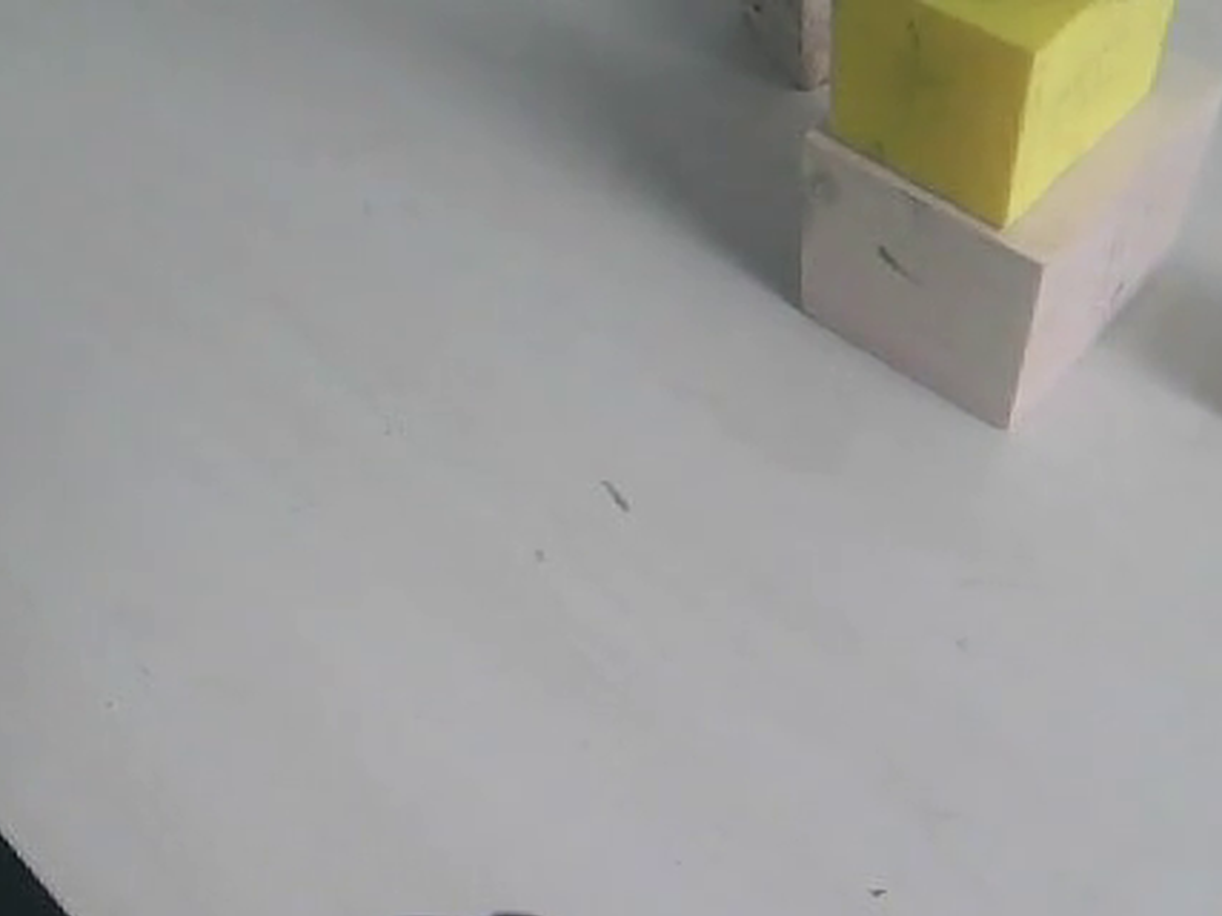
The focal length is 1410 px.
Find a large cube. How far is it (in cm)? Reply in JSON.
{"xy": [977, 98], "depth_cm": 35.6}
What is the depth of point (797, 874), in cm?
39.7
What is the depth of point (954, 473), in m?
0.442
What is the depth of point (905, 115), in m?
0.380
